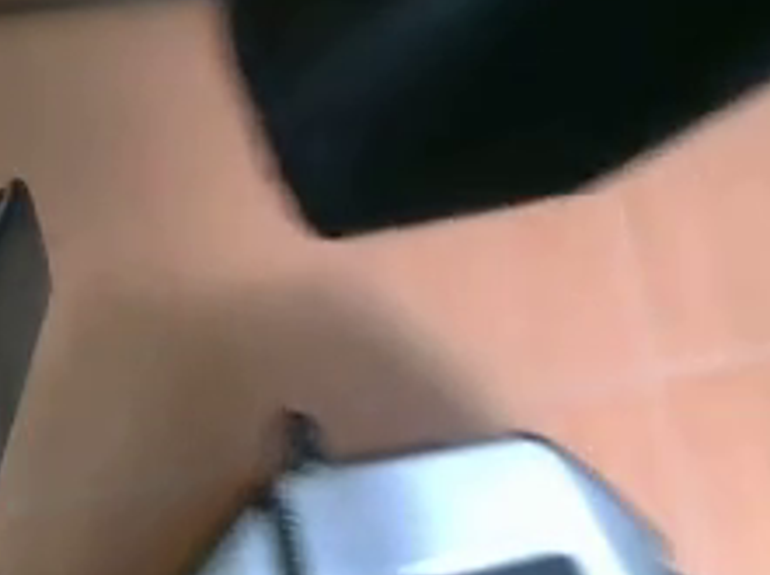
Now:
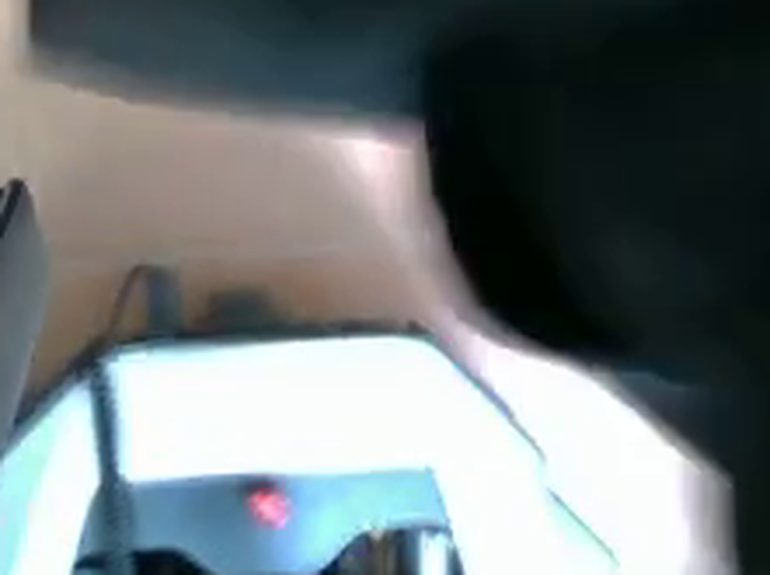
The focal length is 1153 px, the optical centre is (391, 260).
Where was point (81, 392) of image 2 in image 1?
[263, 524]
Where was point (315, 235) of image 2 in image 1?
[394, 417]
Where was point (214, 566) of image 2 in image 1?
out of view
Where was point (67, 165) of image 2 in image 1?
[176, 384]
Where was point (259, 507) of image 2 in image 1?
out of view
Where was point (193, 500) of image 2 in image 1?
out of view
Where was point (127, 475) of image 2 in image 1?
out of view
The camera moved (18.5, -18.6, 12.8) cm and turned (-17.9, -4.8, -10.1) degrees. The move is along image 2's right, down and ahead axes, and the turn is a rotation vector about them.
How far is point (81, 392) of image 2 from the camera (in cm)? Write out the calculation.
In image 1: (263, 524)
Lens distortion: small
With the camera's turn undone = (263, 524) rotated by (17.9, 4.8, 10.1) degrees = (350, 143)
Disparity in x = 350 - 81 = 269 px
Pixels from centre = 350 - 391 = -41 px
Depth = (focal length × move right - pixels from centre × move ahead) / disparity = (1153 × 18.5 - (-41) × 12.8) / 269 = (21330.5 - (-524.8)) / 269 = 21855.3 / 269 = 81.2 cm
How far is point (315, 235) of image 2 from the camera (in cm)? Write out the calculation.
In image 1: (394, 417)
Lens distortion: small
With the camera's turn undone = (394, 417) rotated by (17.9, 4.8, 10.1) degrees = (496, 62)
Disparity in x = 496 - 315 = 181 px
Pixels from centre = 496 - 391 = 105 px
Depth = (focal length × move right - pixels from centre × move ahead) / disparity = (1153 × 18.5 - 105 × 12.8) / 181 = (21330.5 - 1344) / 181 = 19986.5 / 181 = 110.4 cm
